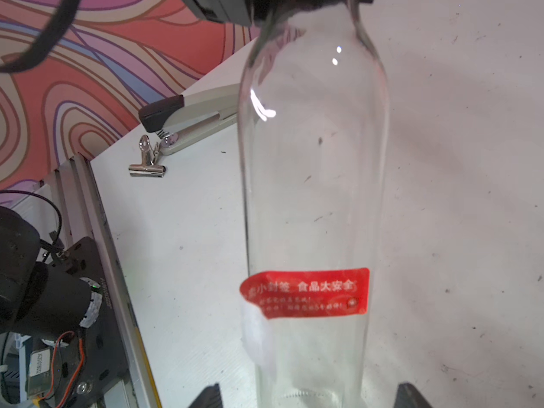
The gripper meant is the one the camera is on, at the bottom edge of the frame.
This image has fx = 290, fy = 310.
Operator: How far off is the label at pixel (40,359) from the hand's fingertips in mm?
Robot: 355 mm.
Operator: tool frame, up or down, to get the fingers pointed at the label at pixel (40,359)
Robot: Down.
